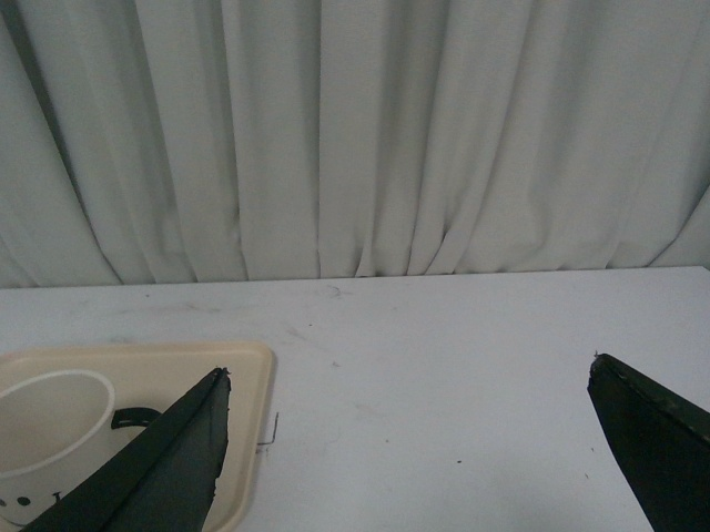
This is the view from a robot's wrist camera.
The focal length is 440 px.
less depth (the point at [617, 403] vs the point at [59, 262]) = The point at [617, 403].
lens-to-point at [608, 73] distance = 47 cm.
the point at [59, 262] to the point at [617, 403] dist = 67 cm.
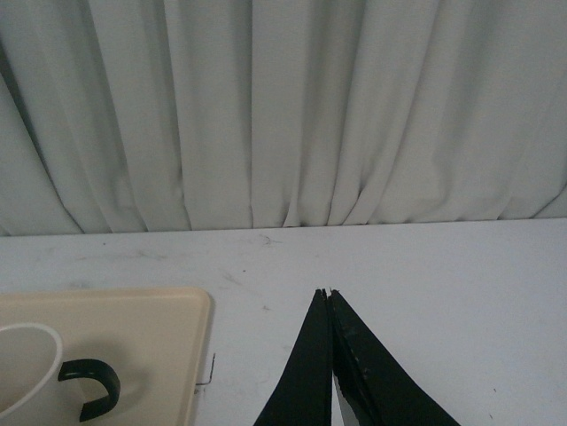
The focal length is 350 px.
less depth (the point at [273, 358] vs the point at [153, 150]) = The point at [273, 358].
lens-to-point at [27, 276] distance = 49 cm.
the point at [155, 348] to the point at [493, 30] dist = 54 cm.
